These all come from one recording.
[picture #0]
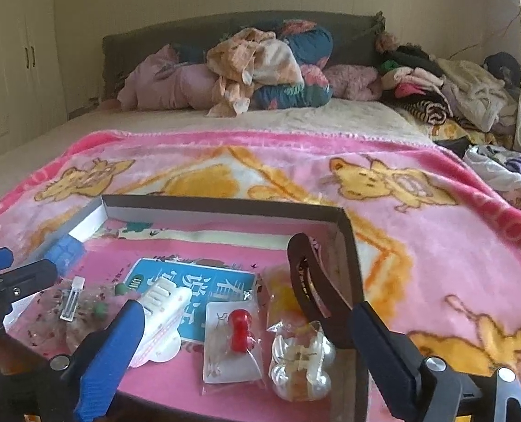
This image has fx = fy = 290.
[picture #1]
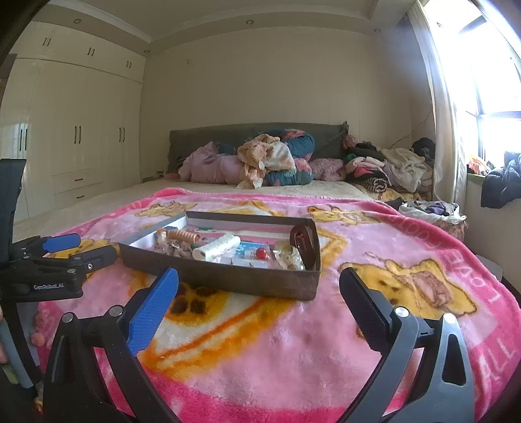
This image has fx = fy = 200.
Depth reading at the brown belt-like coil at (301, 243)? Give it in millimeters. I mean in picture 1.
296 millimeters
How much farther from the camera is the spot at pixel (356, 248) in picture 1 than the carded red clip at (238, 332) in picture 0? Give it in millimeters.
161 millimeters
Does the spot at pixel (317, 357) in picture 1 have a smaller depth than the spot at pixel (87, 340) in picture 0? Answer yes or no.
No
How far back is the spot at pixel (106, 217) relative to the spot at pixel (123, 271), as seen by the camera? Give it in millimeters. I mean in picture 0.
89 millimeters
